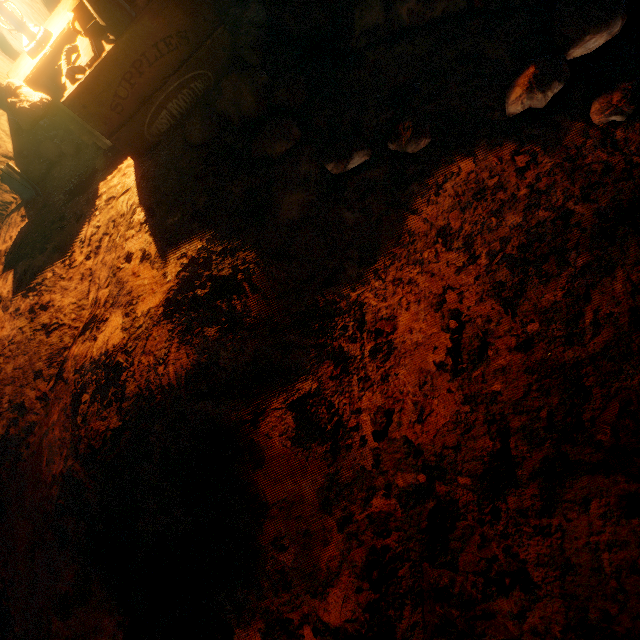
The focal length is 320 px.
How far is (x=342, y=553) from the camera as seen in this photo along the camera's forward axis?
112 cm

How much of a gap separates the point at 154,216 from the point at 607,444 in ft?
7.25

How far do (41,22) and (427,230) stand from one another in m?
3.55

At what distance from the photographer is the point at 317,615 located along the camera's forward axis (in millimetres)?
1085

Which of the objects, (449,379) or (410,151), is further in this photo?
(410,151)

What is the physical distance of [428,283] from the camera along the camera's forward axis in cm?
129

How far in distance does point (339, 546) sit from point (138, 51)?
110 inches

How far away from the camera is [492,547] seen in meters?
0.94

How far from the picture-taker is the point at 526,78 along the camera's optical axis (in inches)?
47.7

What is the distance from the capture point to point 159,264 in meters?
1.71

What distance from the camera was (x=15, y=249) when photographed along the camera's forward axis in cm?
276

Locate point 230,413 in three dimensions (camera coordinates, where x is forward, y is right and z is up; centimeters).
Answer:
(135, -38, -39)

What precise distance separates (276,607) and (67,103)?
2.85m

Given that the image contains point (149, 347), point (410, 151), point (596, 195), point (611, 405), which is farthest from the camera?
point (149, 347)

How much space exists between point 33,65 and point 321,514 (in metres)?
3.37

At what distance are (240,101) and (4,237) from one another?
284 cm

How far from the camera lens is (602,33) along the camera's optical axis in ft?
3.81

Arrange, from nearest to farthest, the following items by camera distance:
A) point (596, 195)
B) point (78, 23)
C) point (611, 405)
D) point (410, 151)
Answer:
point (611, 405)
point (596, 195)
point (410, 151)
point (78, 23)

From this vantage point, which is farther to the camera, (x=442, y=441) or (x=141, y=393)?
(x=141, y=393)

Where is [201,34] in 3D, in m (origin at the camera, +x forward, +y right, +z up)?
(2.00, -0.74, 1.78)

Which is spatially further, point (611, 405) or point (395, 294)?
point (395, 294)

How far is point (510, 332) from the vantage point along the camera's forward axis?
3.67 ft

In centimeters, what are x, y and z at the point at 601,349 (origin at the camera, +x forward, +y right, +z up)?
(100, 88, -9)
